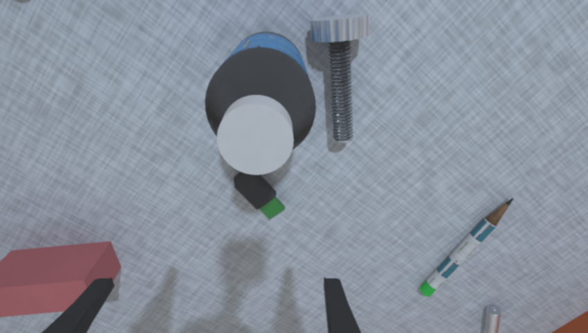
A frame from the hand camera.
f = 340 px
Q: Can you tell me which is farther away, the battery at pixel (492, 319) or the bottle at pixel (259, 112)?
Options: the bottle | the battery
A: the battery
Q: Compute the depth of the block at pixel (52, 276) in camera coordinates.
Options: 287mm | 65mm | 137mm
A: 287mm
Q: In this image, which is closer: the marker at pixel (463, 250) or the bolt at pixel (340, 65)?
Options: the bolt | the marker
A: the bolt
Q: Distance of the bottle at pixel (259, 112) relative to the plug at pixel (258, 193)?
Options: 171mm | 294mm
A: 171mm
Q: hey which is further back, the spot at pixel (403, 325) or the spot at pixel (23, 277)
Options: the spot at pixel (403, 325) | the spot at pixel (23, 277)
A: the spot at pixel (403, 325)
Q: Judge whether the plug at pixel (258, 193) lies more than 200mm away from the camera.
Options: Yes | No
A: Yes
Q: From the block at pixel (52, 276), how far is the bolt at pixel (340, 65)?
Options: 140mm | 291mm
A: 291mm
